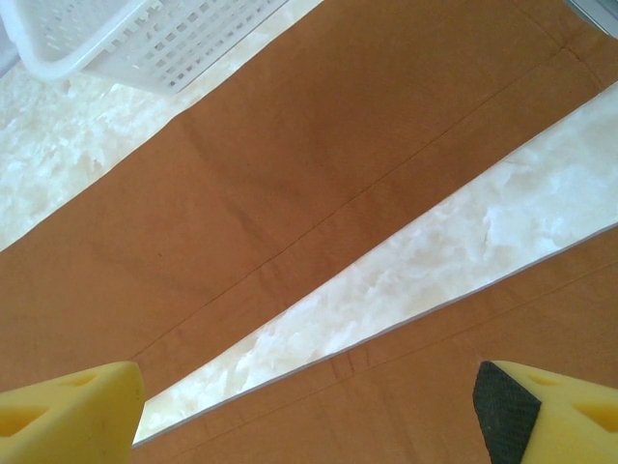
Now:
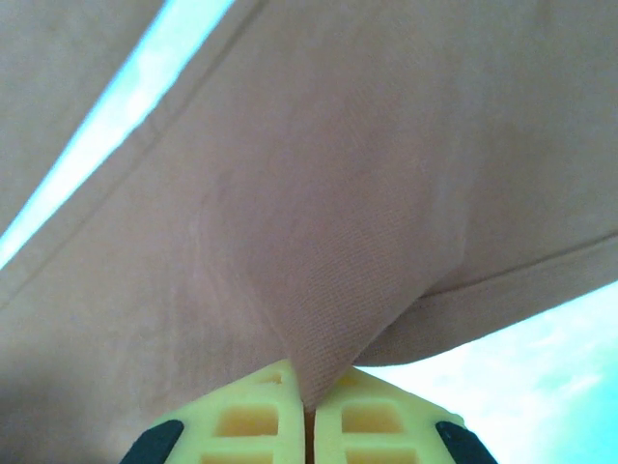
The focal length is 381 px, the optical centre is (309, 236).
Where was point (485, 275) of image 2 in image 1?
out of view
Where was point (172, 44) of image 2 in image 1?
[284, 336]
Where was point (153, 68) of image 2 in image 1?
[266, 344]
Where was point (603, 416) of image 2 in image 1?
out of view
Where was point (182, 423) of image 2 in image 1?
on the gripper
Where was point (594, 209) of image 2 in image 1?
out of view
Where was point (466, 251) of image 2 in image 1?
out of view
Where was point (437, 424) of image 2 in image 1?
on the gripper
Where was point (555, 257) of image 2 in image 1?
out of view
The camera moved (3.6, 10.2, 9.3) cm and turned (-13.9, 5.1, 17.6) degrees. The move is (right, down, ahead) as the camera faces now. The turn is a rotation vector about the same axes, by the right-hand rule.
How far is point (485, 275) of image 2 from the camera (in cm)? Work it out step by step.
Match in image 1: out of view, so can't triangulate
Depth by eye ≈ 15.6 cm
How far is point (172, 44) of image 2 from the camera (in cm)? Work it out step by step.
Match in image 1: (284, 336)
Lens distortion: small
Corrected for the turn = (284, 336) rotated by (13.9, -5.1, -17.6) degrees = (268, 251)
Disparity in y = 251 − 44 = 207 px
Pixels from centre = 251 − 236 = 15 px
Depth = (focal length × move down − pixels from centre × move ahead) / disparity = (381 × 10.2 − 15 × 9.3) / 207 = (3886.2 − 139.5) / 207 = 3746.7 / 207 = 18.1 cm
